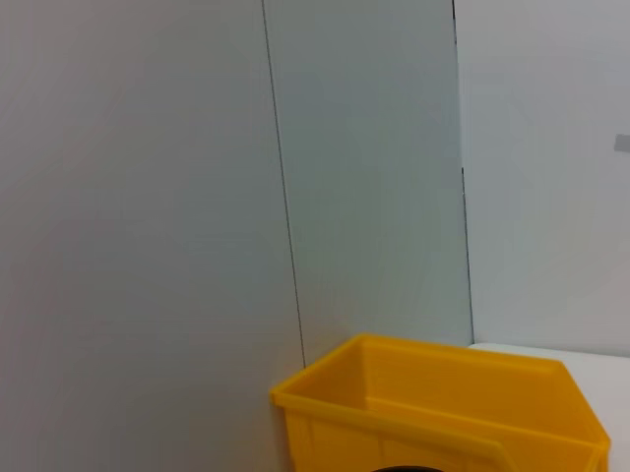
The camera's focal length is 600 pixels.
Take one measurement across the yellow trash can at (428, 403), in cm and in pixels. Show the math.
Physical span ≈ 23.8 cm
Endpoints: (273, 403), (588, 403)
Apparent span = 588 − 273 = 315 px
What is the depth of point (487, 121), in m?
0.771
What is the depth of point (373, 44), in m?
0.588
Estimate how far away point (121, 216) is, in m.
0.345
